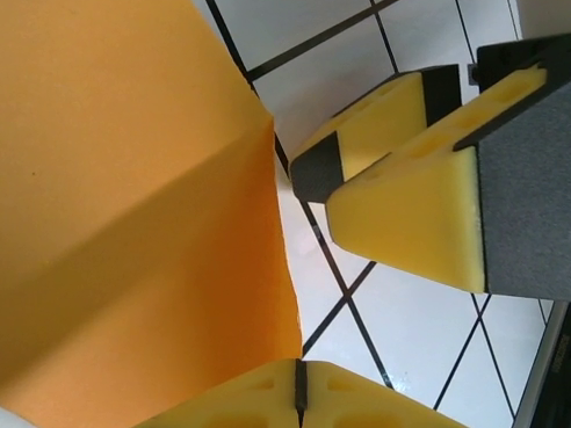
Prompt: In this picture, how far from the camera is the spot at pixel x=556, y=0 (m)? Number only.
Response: 0.147

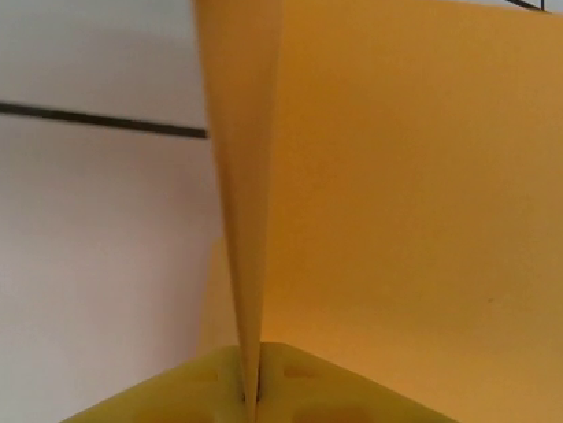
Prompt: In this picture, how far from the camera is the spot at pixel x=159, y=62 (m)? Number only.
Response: 0.185

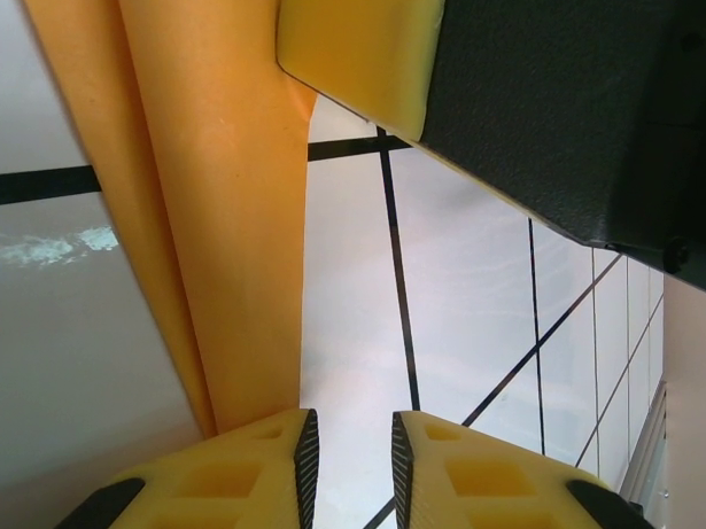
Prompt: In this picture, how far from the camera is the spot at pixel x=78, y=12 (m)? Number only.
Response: 0.064

